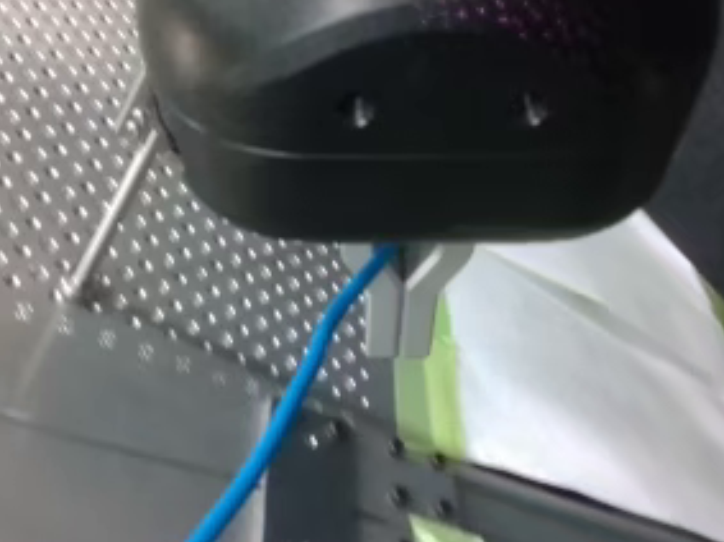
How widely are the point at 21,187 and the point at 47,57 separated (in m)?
0.115

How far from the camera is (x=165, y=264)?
0.432 m

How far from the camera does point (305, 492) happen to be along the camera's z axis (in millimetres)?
386

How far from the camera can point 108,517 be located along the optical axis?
32.7 centimetres

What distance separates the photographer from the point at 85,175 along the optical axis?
43.9cm

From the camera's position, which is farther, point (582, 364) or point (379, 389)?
point (582, 364)

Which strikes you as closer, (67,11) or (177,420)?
(177,420)

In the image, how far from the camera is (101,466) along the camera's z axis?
0.339 metres

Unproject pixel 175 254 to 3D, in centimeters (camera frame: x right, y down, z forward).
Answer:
(-10.6, -0.9, 44.1)

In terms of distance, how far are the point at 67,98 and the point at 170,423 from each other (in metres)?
0.219

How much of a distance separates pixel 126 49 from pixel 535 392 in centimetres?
37.0

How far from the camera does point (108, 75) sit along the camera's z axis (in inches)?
19.81

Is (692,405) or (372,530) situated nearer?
(372,530)

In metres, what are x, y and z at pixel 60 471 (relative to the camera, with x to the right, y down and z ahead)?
(-0.129, 0.086, 0.328)

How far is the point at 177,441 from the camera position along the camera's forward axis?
1.206ft

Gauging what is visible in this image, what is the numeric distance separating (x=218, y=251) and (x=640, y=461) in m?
0.350

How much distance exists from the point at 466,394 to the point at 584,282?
23.7 cm

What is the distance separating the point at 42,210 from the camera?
407 millimetres

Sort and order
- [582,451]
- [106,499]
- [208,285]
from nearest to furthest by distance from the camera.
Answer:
[106,499] → [208,285] → [582,451]

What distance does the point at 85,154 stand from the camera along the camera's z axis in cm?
44.8

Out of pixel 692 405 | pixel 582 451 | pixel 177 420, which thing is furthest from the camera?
pixel 692 405

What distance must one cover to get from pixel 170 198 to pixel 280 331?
0.105 meters

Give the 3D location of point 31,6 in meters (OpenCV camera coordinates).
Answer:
(-0.212, -0.170, 0.503)
